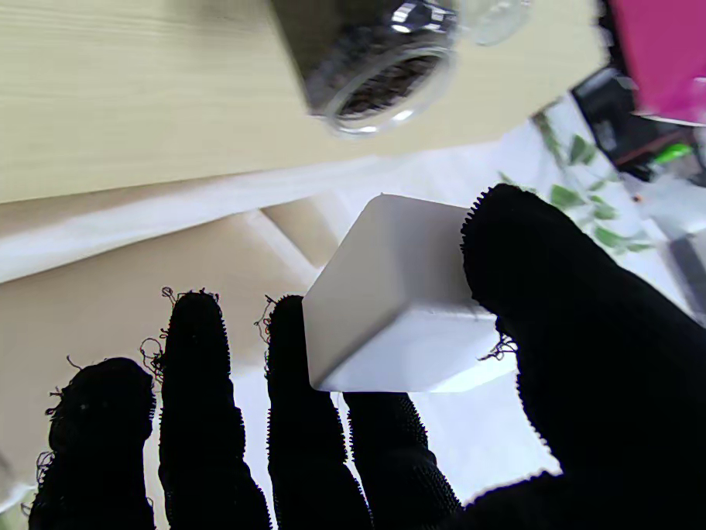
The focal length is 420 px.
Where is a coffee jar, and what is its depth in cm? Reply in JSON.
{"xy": [368, 45], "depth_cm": 25.1}
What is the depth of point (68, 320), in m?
0.468
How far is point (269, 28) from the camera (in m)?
0.380
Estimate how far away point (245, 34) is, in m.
0.377
